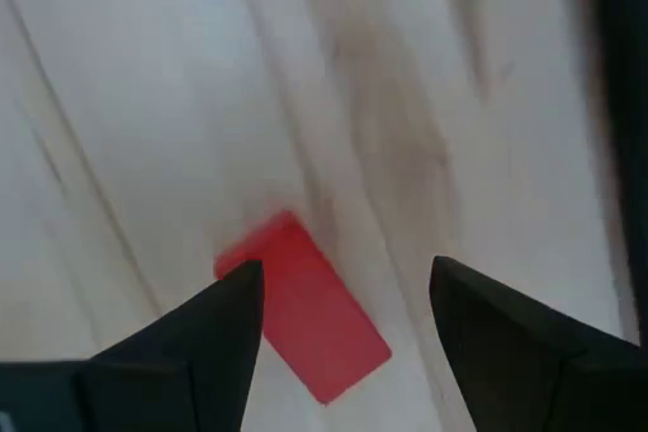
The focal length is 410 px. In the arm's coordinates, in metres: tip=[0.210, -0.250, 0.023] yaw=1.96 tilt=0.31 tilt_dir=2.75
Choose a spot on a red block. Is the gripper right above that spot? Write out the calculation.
Red block: pixel (320, 330)
Going straight down, the gripper lands at: (328, 255)
Error right in the picture ≈ -0.003 m
Error up in the picture ≈ -0.024 m
Picture right, in the arm's axes = (cos(yaw), sin(yaw)) = (cos(1.96), sin(1.96)) = (-0.379, 0.925)
Picture up, in the arm's axes = (-sin(yaw), cos(yaw)) = (-0.925, -0.379)
Move = error right × picture right + error up × picture up = -0.003 × (-0.379, 0.925) + (-0.024) × (-0.925, -0.379) = (0.023, 0.006) m
Target = tip + move = (0.210, -0.250) + (0.023, 0.006) = (0.233, -0.244) m
Length of the move = √(0.023² + 0.006²) = 0.024 m
Lined up (within 0.02 m)? 0.024 ≥ 0.02, so no
